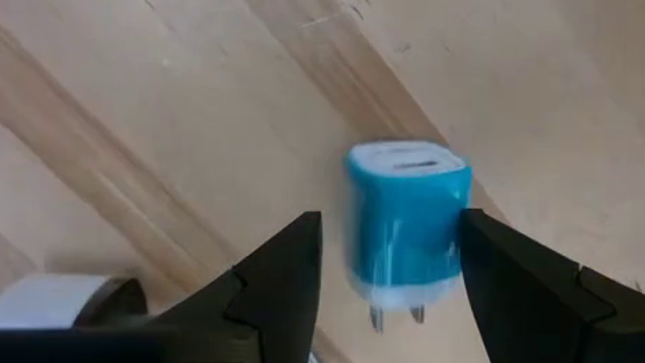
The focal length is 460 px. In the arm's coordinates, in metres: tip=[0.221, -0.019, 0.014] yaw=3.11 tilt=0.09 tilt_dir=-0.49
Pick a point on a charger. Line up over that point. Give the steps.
Charger: at (405, 217)
Where the gripper would land: (402, 234)
Error right in the picture ≈ 0.001 m
Error up in the picture ≈ 0.005 m
Picture right, in the arm's axes = (cos(yaw), sin(yaw)) = (cos(3.11), sin(3.11)) = (-1.000, 0.032)
Picture up, in the arm's axes = (-sin(yaw), cos(yaw)) = (-0.032, -1.000)
Move = error right × picture right + error up × picture up = 0.001 × (-1.000, 0.032) + 0.005 × (-0.032, -1.000) = (-0.001, -0.005) m
Target = tip + move = (0.221, -0.019) + (-0.001, -0.005) = (0.220, -0.024) m
Length of the move = √((-0.001)² + (-0.005)²) = 0.005 m
Lined up before moving (within 0.02 m)? 0.005 < 0.02, so yes
